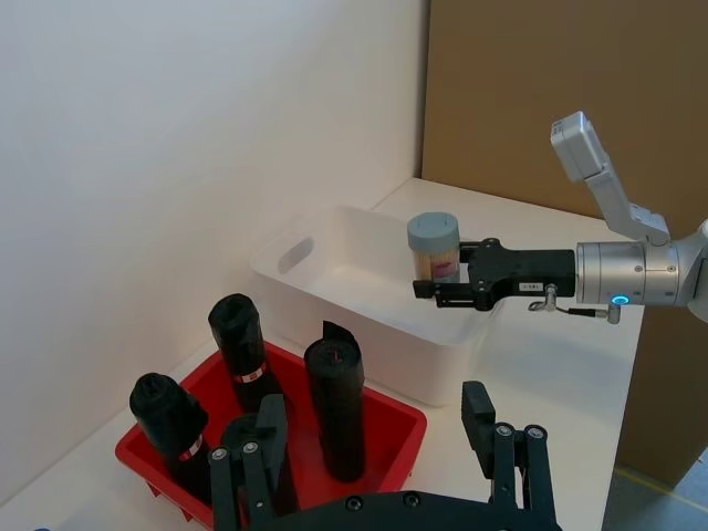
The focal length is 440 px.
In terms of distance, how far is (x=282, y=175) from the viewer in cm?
63.6

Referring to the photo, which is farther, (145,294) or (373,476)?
(145,294)

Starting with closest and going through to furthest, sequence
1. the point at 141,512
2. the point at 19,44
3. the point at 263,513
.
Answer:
the point at 263,513 → the point at 19,44 → the point at 141,512

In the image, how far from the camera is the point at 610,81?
725 mm

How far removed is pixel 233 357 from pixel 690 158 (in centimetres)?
78.1

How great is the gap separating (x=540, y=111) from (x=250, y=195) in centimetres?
56.2

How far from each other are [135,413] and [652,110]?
84.3cm

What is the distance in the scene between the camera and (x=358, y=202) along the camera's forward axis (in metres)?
0.849

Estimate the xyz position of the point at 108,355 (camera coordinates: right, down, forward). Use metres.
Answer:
(-0.273, 0.107, 0.478)

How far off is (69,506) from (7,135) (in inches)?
13.84

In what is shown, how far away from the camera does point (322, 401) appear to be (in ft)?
1.165

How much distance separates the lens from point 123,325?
19.04 inches

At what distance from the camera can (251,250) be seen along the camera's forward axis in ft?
2.058

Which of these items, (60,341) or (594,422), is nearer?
(60,341)

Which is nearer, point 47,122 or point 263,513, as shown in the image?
point 263,513

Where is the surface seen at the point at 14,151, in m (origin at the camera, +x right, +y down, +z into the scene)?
(-0.277, -0.088, 0.351)

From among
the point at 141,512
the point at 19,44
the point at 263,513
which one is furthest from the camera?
the point at 141,512

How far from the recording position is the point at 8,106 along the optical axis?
1.112 ft

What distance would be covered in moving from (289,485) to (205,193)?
0.346 m

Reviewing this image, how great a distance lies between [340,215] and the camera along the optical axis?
0.673 m

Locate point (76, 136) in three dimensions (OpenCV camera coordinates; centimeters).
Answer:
(-25.0, -11.0, 38.7)

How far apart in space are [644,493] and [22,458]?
4.214 feet

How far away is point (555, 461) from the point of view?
1.457 ft
